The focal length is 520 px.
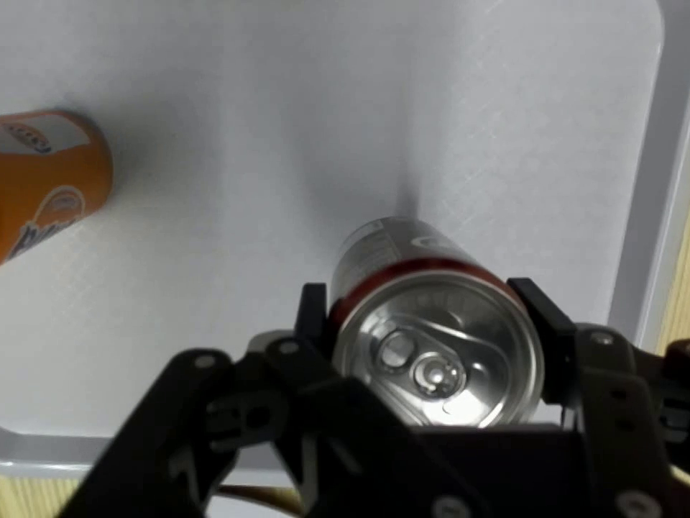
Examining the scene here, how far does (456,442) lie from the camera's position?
0.302ft

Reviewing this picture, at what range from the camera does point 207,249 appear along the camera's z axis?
280 millimetres

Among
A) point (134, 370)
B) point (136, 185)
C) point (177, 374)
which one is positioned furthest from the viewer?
point (134, 370)

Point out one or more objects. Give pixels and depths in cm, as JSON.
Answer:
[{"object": "orange soda can", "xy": [42, 172], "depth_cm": 20.0}]

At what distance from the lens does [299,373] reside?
0.358ft

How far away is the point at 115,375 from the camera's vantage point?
1.006 feet

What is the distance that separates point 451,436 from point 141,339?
0.810ft

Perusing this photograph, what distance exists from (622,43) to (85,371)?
1.089 ft

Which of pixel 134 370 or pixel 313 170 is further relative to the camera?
pixel 134 370

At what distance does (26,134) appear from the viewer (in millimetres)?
205

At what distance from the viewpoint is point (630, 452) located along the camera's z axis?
0.081 m

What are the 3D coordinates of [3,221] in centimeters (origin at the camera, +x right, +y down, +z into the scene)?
(-11.9, -1.3, 17.7)

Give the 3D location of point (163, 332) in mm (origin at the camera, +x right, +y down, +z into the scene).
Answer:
(-104, 42, 297)

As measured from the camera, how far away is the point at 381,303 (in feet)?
0.470

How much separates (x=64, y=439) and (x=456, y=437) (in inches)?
12.12

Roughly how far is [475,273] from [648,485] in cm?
7.5

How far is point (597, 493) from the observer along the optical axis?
7.2cm

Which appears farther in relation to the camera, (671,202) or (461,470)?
(671,202)
